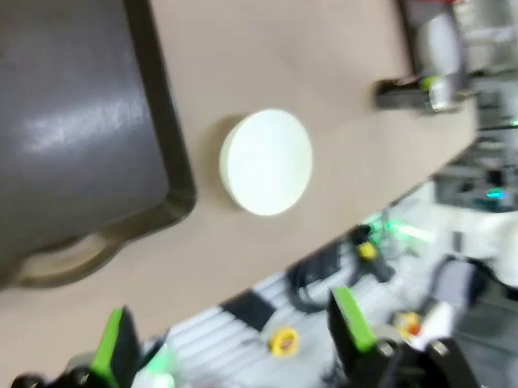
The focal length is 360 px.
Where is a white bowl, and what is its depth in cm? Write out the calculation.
Position in the image: (266, 162)
Edge pixels: (265, 109), (265, 215)
Apparent size = 215 - 109 = 106 px
True size ≈ 11.0 cm
Distance from the camera = focal length * true size / apparent size = 360 * 11.0 / 106 = 37.4 cm
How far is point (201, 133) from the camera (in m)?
0.382
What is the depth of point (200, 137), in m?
0.382
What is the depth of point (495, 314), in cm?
263.4
